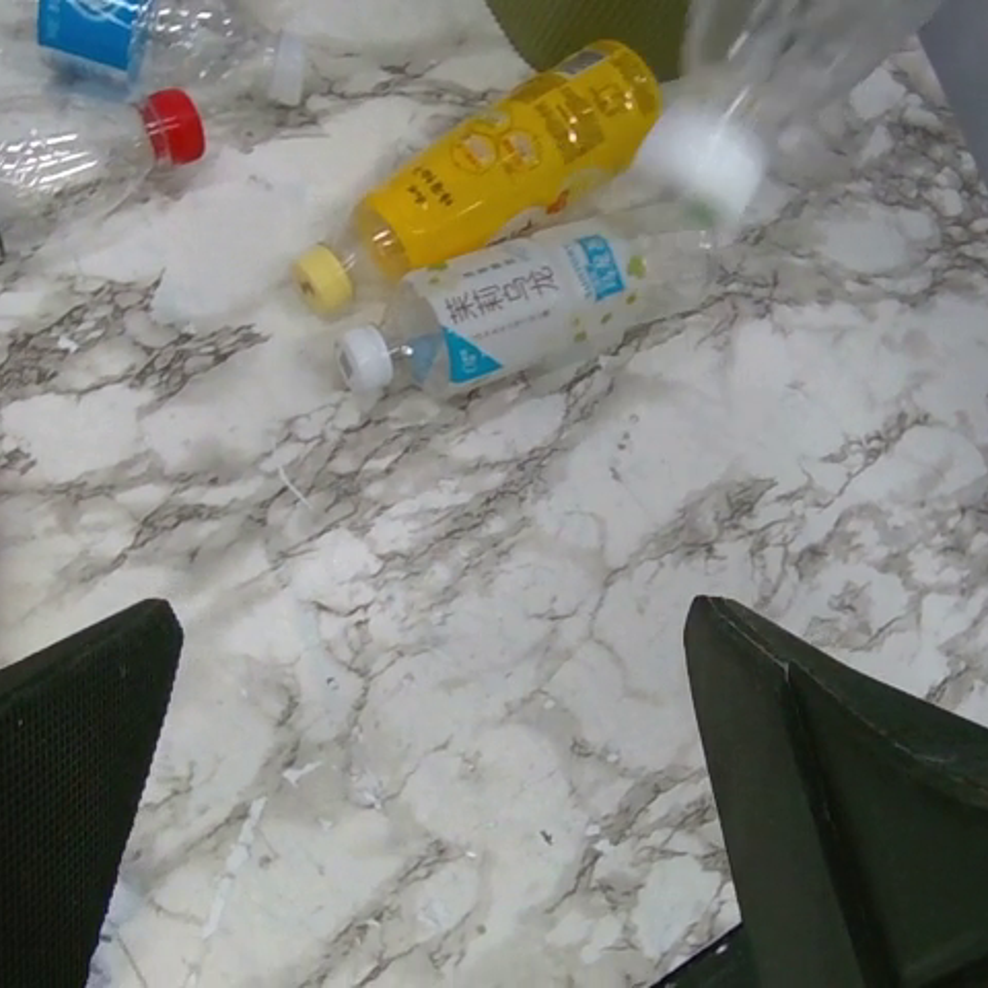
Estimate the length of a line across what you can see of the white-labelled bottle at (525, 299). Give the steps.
Actual span ≈ 6.5 cm
Opposite edges: (507, 241), (547, 367)
Span in pixels = √((547 − 507)² + (367 − 241)²) = 132 px
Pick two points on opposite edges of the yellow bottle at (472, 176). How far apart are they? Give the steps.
Actual span ≈ 5.8 cm
Opposite edges: (446, 136), (511, 236)
Span in pixels = √((511 − 446)² + (236 − 136)²) = 119 px
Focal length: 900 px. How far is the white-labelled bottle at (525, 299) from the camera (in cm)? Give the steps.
Distance from the camera = focal length × actual span / span in pixels = 900 × 6.5 / 132 = 44.3 cm
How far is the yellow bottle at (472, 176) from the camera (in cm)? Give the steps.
Distance from the camera = focal length × actual span / span in pixels = 900 × 5.8 / 119 = 43.9 cm
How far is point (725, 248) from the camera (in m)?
0.559
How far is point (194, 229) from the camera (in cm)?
43.9
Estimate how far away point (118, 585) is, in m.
0.397
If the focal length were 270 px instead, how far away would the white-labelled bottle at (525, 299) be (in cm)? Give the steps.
Distance from the camera = focal length × actual span / span in pixels = 270 × 6.5 / 132 = 13.3 cm
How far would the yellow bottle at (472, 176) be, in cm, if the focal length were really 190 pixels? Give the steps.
Distance from the camera = focal length × actual span / span in pixels = 190 × 5.8 / 119 = 9.3 cm
